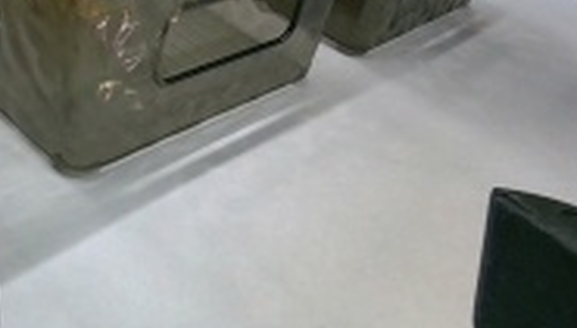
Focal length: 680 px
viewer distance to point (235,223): 0.250 meters.
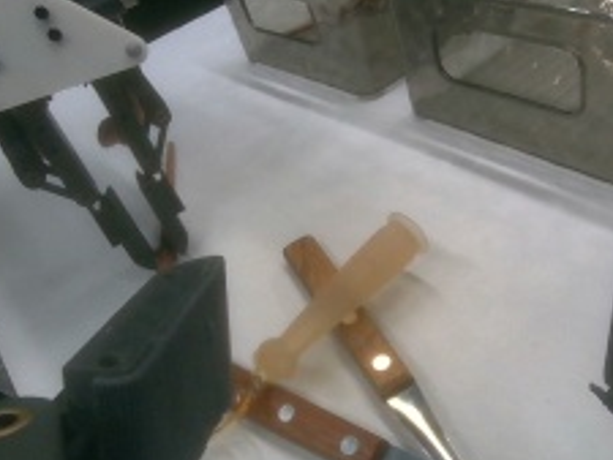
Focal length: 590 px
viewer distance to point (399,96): 0.361 meters.
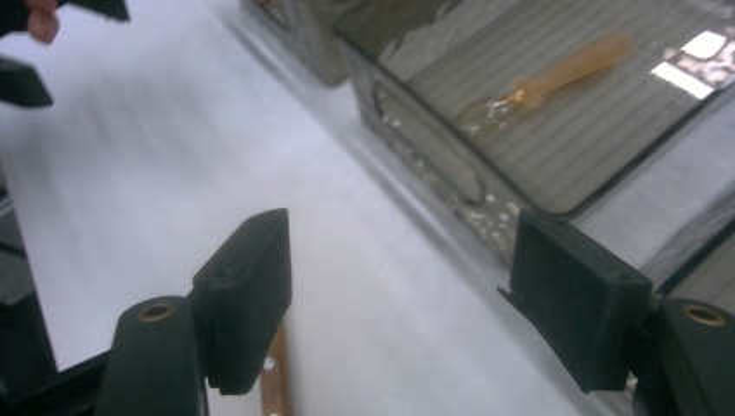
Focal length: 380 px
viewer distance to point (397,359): 0.196 meters.
